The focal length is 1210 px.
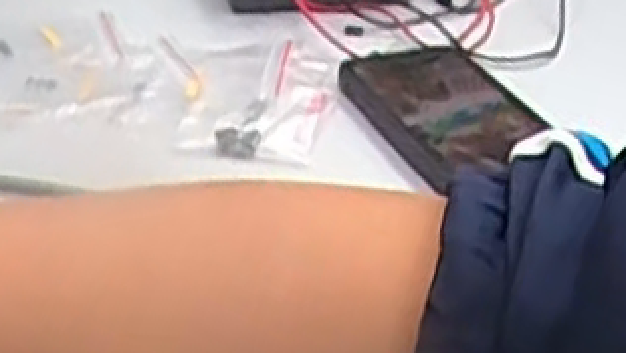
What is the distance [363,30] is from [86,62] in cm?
15.9

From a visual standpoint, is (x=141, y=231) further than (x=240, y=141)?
No

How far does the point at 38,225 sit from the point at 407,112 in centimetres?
35.6

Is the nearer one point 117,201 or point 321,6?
point 117,201

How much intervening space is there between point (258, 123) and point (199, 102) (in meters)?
0.039

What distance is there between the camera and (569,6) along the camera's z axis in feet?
2.583

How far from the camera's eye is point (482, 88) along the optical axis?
633 mm

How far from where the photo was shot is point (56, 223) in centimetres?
27.7

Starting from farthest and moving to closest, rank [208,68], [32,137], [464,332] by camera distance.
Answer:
[208,68]
[32,137]
[464,332]

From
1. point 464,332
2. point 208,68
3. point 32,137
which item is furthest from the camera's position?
point 208,68

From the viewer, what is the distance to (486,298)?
0.265 metres

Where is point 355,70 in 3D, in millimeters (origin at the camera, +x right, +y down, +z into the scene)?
(22, -56, 641)

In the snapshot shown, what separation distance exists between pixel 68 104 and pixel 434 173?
192mm

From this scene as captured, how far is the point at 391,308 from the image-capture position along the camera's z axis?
268 millimetres

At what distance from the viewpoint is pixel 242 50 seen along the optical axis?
0.679m

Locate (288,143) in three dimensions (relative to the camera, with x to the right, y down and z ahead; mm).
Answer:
(-12, -16, 602)

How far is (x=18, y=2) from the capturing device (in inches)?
27.83

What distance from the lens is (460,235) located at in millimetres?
271

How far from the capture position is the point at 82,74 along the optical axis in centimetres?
64.6

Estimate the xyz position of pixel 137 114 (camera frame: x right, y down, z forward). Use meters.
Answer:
(-0.089, -0.032, 0.615)

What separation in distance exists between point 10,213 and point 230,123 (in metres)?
0.326

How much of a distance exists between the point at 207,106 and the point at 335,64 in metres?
0.079

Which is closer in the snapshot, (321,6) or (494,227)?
(494,227)
